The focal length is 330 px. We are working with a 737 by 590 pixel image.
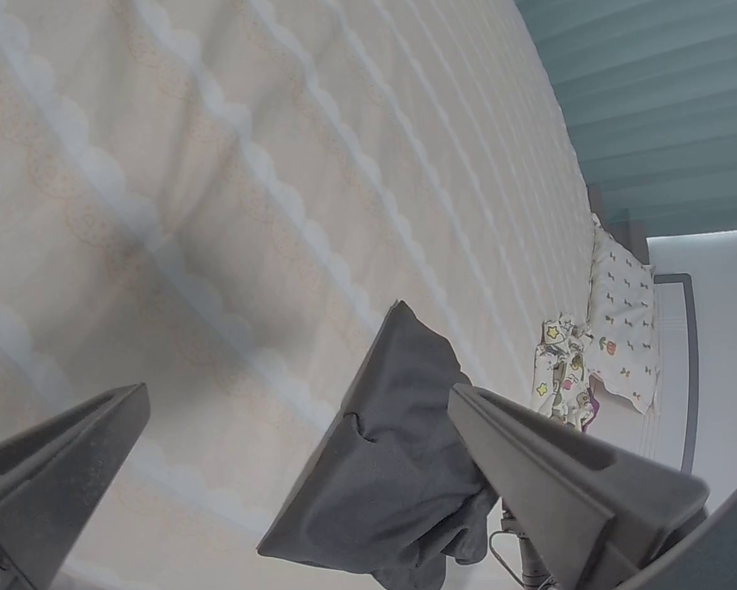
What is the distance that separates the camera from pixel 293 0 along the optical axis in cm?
17.2

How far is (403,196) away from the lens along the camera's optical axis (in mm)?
267

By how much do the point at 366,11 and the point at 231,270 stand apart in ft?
0.873

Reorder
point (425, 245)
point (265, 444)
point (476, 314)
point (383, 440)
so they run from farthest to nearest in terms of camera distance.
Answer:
point (476, 314)
point (425, 245)
point (383, 440)
point (265, 444)

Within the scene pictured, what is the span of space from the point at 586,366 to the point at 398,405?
2.121ft

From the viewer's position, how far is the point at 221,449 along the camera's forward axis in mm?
158

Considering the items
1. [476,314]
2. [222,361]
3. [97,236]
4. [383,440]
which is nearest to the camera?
[97,236]

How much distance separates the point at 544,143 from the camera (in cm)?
71.5

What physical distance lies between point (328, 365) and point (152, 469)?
0.392 feet

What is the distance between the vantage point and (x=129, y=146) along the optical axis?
111 mm

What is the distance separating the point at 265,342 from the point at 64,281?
10.7 cm

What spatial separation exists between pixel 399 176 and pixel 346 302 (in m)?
0.119

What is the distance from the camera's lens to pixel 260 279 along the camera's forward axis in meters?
0.171

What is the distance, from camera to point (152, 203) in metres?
0.123

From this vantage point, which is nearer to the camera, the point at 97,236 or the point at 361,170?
the point at 97,236

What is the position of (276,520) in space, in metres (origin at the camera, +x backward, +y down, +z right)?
(-0.186, 0.145, -0.051)

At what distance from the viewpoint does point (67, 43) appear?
0.078 metres

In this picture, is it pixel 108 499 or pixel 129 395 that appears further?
pixel 108 499

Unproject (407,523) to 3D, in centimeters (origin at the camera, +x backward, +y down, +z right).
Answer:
(-25.8, 19.3, 4.0)

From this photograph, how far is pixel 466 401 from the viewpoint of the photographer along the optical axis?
0.310ft

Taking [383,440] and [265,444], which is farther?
[383,440]

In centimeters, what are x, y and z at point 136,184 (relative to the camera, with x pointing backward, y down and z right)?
(-11.6, -4.7, -10.2)

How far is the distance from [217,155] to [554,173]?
85.9 cm
